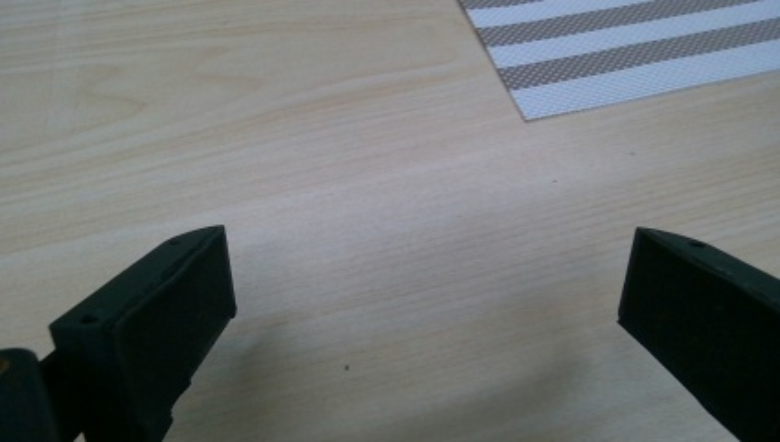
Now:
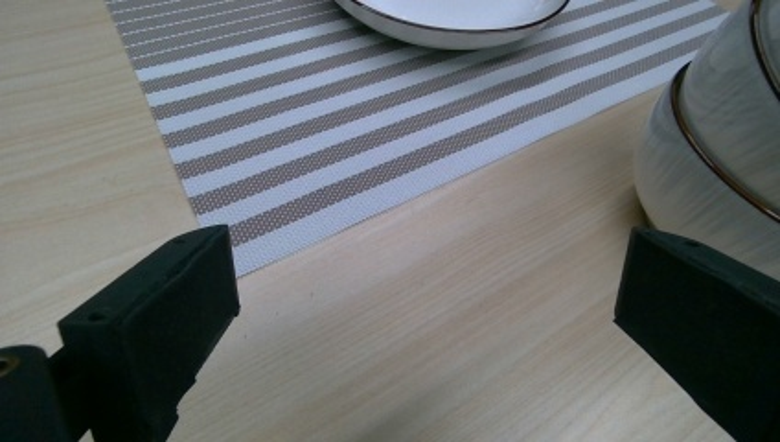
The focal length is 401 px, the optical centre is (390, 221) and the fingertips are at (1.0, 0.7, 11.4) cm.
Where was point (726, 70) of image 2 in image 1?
out of view
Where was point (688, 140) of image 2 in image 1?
out of view
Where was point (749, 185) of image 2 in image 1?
out of view
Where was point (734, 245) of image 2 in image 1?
out of view
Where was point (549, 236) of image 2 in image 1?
out of view
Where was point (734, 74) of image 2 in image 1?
out of view
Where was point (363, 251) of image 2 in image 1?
[697, 120]
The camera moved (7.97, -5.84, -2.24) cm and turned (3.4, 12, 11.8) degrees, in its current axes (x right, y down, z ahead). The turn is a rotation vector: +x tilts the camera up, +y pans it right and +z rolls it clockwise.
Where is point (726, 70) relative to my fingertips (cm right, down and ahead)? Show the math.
In image 1: out of view, so can't triangulate
Depth ≈ 13.8 cm
Right of the camera ≈ 11.7 cm
Down from the camera ≈ -5.3 cm
From the fingertips = (right, down, depth) − fingertips = (11.7, -5.3, 13.8) − (1.0, 0.7, 11.4) = (10.7, -6.0, 2.4) cm
If I closed now, would that point be between the fingertips? no
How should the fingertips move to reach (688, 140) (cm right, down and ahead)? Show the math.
In image 1: out of view, so can't triangulate
Depth ≈ 15.0 cm
Right of the camera ≈ 11.3 cm
Down from the camera ≈ -3.0 cm
From the fingertips = (right, down, depth) − fingertips = (11.3, -3.0, 15.0) − (1.0, 0.7, 11.4) = (10.3, -3.7, 3.6) cm
If I closed now, would that point be between the fingertips? no
